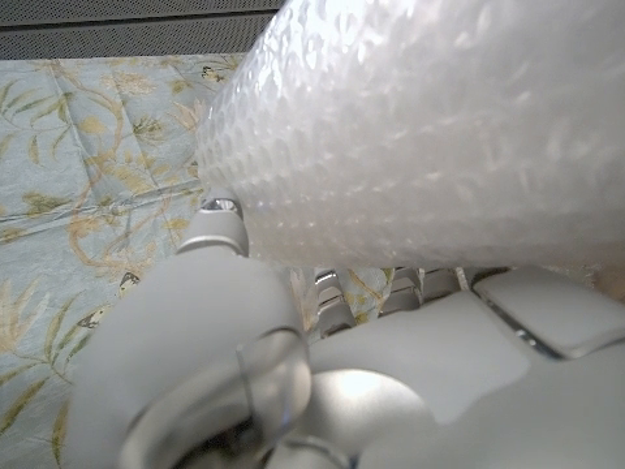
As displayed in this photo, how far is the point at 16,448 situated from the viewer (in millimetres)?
359

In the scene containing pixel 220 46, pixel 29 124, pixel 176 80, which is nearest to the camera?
pixel 29 124

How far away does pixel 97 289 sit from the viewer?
1.433 ft

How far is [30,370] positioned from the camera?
1.257 ft

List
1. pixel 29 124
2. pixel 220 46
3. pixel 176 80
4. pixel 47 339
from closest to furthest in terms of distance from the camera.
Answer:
pixel 47 339, pixel 29 124, pixel 176 80, pixel 220 46

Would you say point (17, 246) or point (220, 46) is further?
point (220, 46)

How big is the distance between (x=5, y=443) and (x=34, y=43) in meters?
0.616

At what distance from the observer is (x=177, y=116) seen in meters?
0.605

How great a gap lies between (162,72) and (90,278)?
0.392m

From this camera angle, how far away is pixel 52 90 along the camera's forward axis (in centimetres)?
56.0

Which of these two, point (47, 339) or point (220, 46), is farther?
point (220, 46)

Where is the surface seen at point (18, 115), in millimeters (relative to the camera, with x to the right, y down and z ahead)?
(-465, -175, 535)

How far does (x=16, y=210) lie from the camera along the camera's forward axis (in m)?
0.472

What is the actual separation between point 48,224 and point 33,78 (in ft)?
0.848

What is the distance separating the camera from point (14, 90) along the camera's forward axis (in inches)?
21.54

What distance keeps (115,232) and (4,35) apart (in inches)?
16.61

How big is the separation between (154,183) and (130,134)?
10.2cm

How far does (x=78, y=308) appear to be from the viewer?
1.382 ft

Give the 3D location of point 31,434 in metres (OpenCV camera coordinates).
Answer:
(-0.312, 0.208, 0.365)

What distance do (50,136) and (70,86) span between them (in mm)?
97

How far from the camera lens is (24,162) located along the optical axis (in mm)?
506

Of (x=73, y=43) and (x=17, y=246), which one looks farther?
(x=73, y=43)

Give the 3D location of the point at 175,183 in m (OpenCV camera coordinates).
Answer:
(-0.236, -0.082, 0.546)
